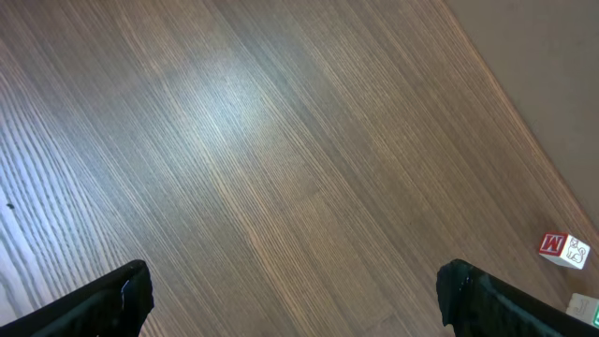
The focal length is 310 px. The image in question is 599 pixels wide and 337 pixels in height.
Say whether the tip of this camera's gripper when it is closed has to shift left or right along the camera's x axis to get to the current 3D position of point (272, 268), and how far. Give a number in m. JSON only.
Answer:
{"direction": "left", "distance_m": 0.029}

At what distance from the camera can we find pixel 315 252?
0.344 m

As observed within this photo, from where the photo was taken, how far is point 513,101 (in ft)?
1.313

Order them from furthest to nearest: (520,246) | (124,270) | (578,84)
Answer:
(520,246)
(578,84)
(124,270)

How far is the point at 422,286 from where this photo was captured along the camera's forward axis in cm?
35.3

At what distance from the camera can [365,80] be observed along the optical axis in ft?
1.255

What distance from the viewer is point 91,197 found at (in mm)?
325

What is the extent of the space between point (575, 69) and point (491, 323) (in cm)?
37.9

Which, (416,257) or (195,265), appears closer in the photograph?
(195,265)

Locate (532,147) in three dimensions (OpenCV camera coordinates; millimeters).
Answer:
(307, -29, 397)

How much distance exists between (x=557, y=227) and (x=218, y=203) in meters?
0.425

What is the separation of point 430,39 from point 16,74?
19.58 inches

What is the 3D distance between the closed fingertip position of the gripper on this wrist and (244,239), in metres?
0.253

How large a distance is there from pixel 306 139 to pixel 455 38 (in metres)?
0.251

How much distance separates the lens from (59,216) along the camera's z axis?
1.044 feet

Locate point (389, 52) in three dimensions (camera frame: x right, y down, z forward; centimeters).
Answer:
(11.7, -15.1, 39.2)

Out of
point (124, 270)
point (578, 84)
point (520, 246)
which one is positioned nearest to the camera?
point (124, 270)

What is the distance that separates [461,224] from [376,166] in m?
0.127

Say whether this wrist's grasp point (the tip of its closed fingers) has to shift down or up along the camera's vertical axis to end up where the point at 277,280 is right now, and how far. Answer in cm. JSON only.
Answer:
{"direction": "down", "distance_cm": 8.9}

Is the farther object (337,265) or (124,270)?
(337,265)

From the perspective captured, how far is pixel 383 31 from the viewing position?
39.6cm

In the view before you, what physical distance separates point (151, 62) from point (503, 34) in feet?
1.394

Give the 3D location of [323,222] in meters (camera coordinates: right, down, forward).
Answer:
(0.027, 0.061, 0.350)

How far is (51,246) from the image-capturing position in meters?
0.314

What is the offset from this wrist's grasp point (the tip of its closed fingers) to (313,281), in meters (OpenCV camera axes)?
(0.016, 0.091, 0.244)

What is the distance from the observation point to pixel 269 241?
0.340 m
